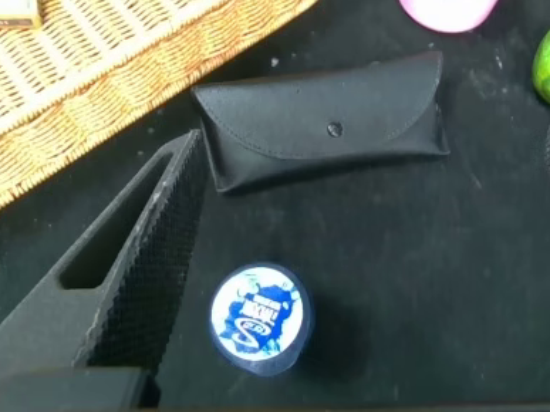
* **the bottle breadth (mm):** 46
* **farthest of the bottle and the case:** case
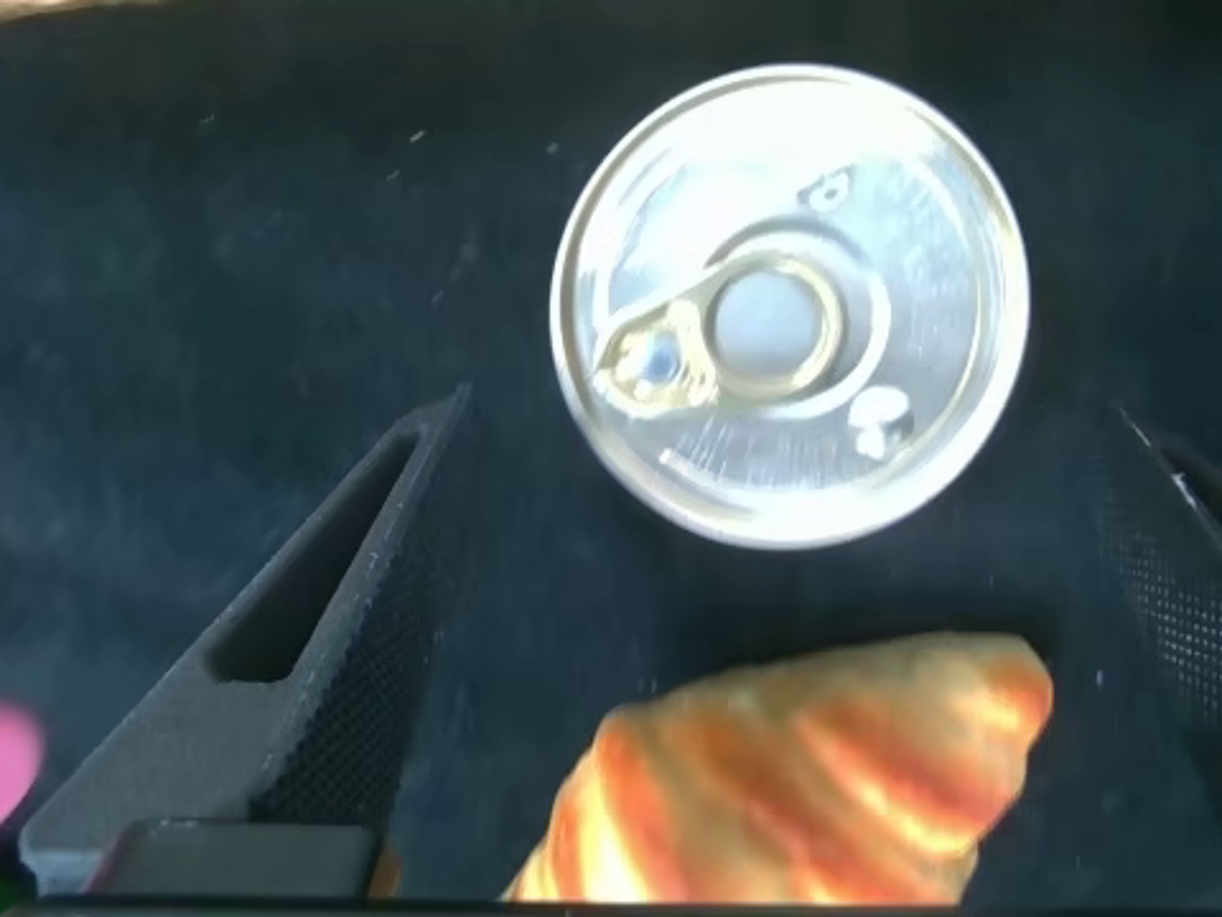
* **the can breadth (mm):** 67
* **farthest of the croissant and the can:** croissant
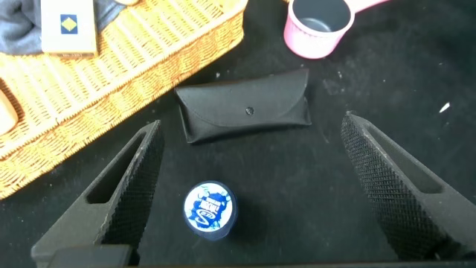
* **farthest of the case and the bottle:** case
